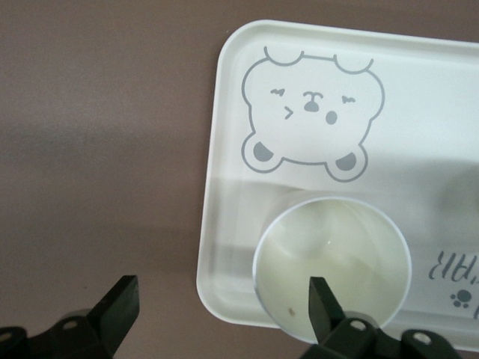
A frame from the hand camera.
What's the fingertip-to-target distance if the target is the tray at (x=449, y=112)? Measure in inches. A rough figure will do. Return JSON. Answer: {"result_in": 8}
